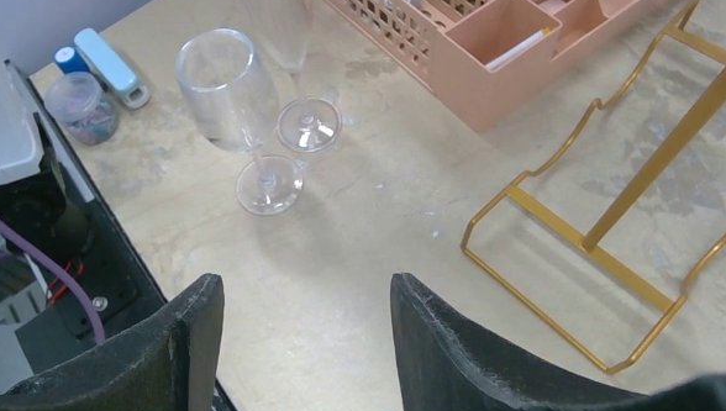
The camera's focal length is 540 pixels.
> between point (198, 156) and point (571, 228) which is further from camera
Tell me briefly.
The more distant is point (198, 156).
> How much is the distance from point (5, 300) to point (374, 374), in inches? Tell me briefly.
I get 14.2 inches.
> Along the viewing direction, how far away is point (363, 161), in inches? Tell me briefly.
Depth: 21.1 inches.
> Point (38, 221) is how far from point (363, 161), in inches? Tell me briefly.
It's about 11.7 inches.
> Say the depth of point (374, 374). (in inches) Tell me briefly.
It's 17.3 inches away.
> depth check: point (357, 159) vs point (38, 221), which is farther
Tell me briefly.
Point (357, 159) is the farther one.
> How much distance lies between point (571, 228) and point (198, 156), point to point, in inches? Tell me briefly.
I get 14.3 inches.
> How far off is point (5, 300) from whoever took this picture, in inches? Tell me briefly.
Estimated at 19.0 inches.
